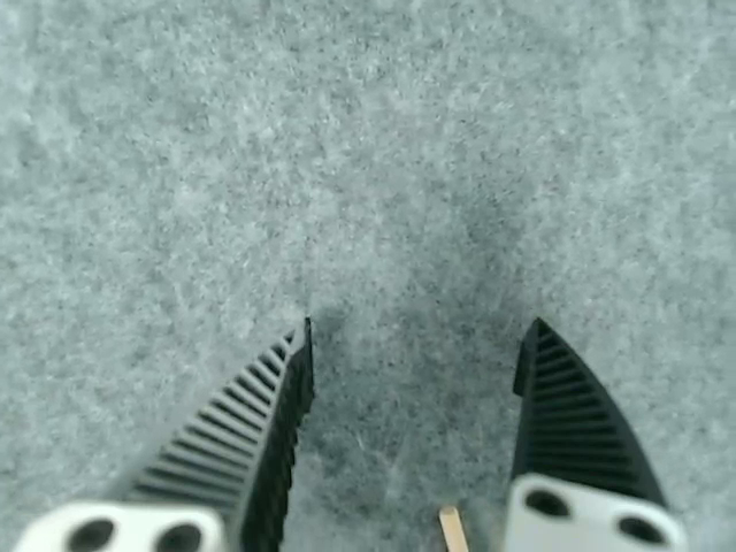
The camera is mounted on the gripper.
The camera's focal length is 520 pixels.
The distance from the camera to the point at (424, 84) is 137 mm.
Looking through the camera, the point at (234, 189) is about 127 mm away.
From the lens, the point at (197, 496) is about 79 mm away.
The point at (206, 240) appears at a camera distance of 127 mm.
